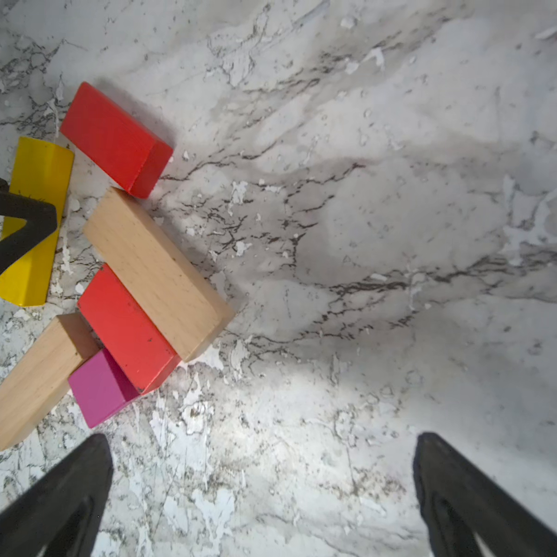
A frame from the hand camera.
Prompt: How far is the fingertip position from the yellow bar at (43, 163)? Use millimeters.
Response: My estimate: 183 mm.

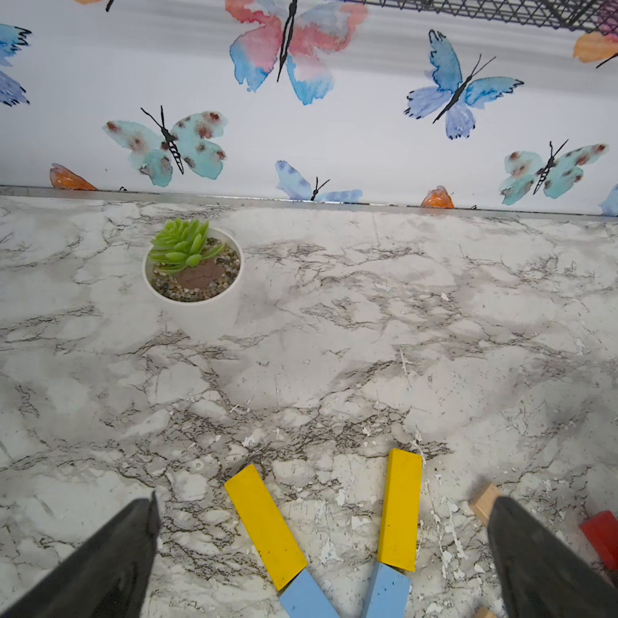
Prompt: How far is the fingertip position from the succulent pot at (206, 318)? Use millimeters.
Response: My estimate: 268 mm.

